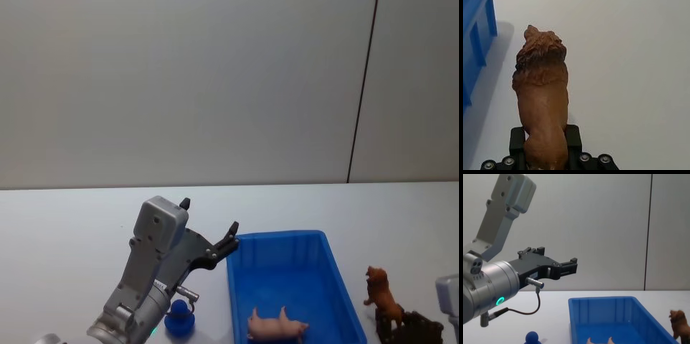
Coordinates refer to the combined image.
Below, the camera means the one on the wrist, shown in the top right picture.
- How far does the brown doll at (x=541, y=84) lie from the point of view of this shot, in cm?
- approximately 16.1 cm
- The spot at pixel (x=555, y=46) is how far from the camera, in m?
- approximately 0.163 m
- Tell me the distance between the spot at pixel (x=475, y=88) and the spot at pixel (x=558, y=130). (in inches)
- approximately 4.5 in
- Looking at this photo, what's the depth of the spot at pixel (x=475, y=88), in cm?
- approximately 24.1 cm
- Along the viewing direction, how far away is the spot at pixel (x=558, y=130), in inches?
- approximately 6.2 in
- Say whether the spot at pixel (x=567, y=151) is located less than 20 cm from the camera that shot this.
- yes
